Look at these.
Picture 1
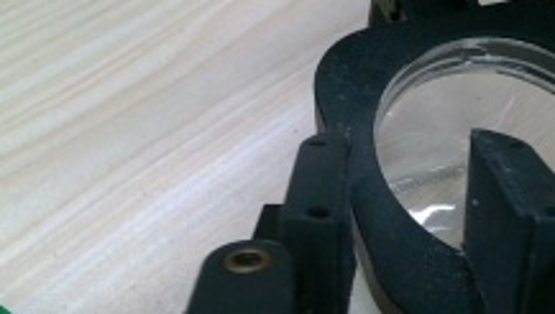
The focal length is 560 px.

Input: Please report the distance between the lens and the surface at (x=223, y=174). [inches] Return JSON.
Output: {"answer_in": 8.2}
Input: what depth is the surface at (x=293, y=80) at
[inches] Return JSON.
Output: {"answer_in": 8.9}
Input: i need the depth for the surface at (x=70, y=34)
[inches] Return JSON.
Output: {"answer_in": 9.7}
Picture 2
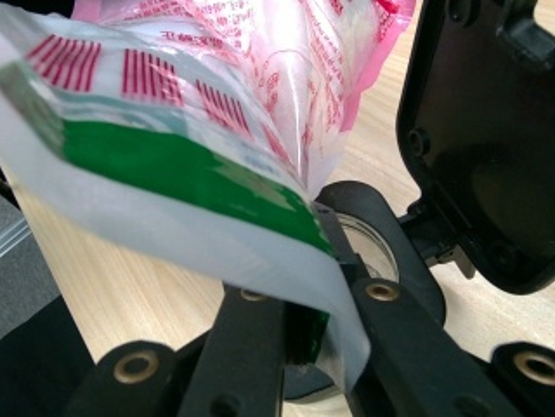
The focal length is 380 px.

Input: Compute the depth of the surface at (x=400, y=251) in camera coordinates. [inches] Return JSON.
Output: {"answer_in": 5.5}
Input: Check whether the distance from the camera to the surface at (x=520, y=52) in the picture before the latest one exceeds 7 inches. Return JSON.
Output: {"answer": false}
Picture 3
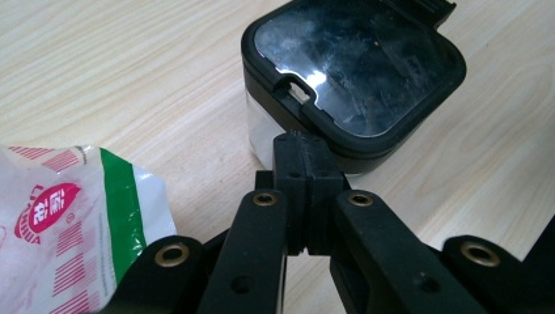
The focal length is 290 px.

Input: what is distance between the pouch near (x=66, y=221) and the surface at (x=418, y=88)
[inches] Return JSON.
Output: {"answer_in": 5.6}
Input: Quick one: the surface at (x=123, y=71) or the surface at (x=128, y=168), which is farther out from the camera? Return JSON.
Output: {"answer": "surface at (x=123, y=71)"}
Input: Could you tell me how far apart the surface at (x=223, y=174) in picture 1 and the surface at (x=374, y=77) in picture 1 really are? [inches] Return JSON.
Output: {"answer_in": 4.2}
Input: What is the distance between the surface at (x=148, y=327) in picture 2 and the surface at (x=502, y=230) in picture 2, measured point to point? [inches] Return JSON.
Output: {"answer_in": 8.3}
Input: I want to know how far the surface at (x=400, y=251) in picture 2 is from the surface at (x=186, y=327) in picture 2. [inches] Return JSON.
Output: {"answer_in": 6.0}
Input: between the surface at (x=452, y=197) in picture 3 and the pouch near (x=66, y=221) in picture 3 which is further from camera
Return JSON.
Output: {"answer": "surface at (x=452, y=197) in picture 3"}
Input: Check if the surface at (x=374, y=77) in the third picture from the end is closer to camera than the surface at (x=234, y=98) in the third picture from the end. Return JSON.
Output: {"answer": true}
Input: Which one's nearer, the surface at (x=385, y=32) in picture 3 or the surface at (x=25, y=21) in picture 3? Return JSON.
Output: {"answer": "surface at (x=385, y=32) in picture 3"}
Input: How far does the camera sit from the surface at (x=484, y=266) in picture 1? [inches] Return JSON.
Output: {"answer_in": 3.4}
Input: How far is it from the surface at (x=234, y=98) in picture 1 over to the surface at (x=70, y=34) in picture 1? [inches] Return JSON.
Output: {"answer_in": 3.0}
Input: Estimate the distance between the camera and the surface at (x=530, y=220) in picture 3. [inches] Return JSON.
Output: {"answer_in": 7.0}
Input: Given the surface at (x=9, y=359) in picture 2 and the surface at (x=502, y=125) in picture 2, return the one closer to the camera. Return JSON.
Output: {"answer": "surface at (x=502, y=125) in picture 2"}
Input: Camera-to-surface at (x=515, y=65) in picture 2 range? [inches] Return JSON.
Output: {"answer_in": 3.4}
